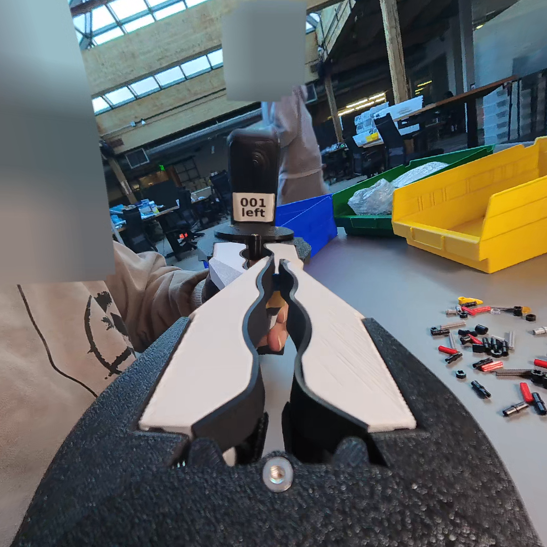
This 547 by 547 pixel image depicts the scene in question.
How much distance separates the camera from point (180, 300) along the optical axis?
1.244ft

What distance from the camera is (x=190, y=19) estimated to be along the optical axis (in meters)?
4.65

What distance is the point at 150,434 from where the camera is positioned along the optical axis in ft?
0.20

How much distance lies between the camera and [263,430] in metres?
0.24

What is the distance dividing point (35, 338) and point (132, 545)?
257mm

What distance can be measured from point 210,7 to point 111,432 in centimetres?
613.4

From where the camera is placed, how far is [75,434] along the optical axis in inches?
2.40

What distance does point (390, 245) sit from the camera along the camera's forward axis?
1.827 ft

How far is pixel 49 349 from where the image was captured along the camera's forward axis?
24.0 cm

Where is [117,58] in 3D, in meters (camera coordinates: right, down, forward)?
(-2.424, -3.346, 4.773)

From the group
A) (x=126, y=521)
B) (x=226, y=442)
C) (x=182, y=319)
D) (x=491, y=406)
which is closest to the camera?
(x=126, y=521)

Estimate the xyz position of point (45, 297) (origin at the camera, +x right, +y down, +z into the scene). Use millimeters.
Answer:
(-205, 23, 264)

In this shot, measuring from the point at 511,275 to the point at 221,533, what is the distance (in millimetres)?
418

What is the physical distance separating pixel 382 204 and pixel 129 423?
0.59 metres

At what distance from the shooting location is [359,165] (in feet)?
15.20

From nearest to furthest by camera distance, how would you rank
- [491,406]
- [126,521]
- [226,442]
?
1. [126,521]
2. [226,442]
3. [491,406]

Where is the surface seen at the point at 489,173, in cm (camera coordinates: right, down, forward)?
(38.6, -17.6, 51.0)

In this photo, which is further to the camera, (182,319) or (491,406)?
(491,406)

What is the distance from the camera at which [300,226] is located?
592 mm

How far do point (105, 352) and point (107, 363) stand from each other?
0.044 ft

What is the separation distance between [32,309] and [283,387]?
0.777 feet

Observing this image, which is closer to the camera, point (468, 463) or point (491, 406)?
point (468, 463)
